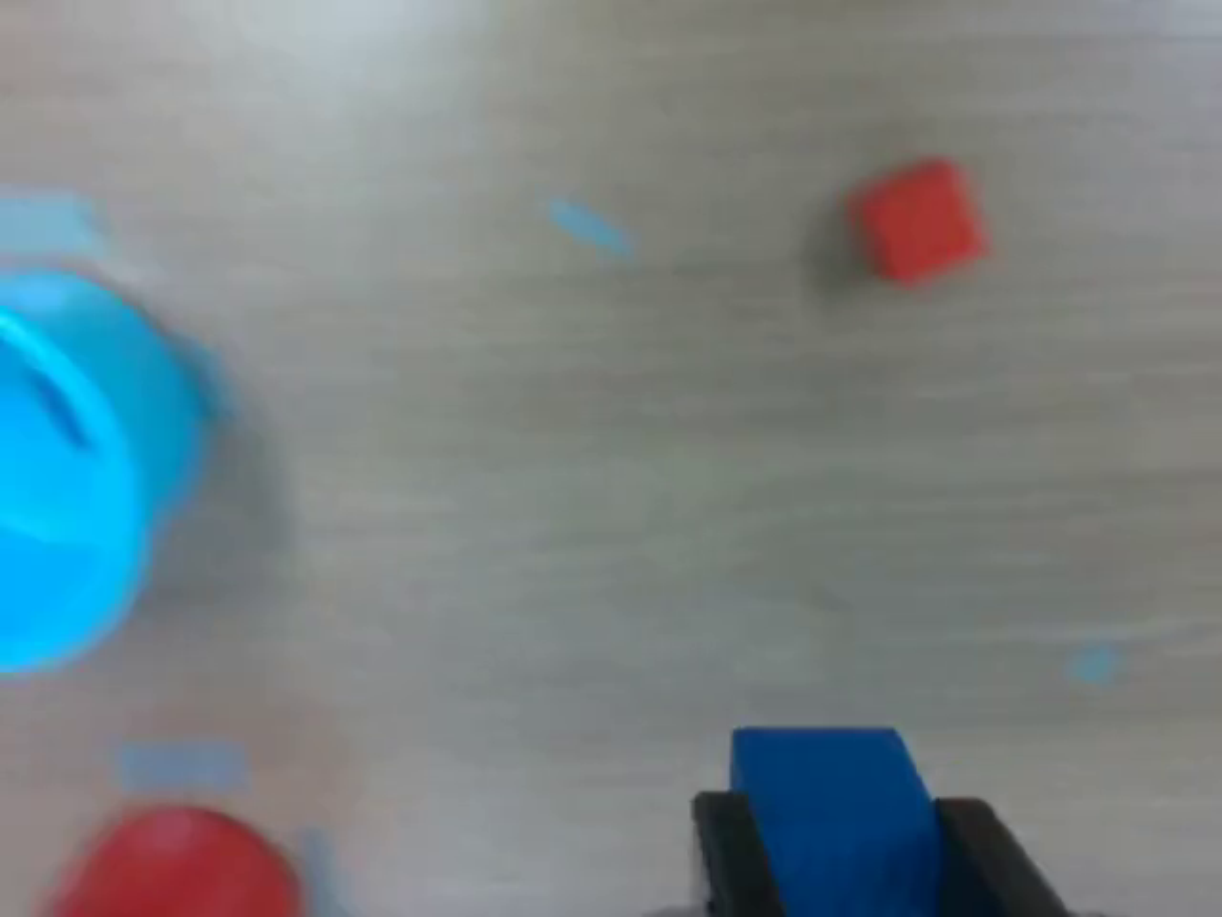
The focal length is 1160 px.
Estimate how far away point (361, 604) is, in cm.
37.7
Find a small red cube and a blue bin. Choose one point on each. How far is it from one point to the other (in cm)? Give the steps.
Small red cube: pixel (919, 218), depth ≈ 31.1 cm
Blue bin: pixel (104, 421), depth ≈ 28.5 cm
Difference across the image ≈ 21.2 cm
Depth difference = 31.1 - 28.5 = 2.6 cm
Total distance = √(difference across the image² + depth difference²) = √(21.2² + 2.6²) = 21.4 cm
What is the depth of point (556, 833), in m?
0.40
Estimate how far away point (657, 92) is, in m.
0.33
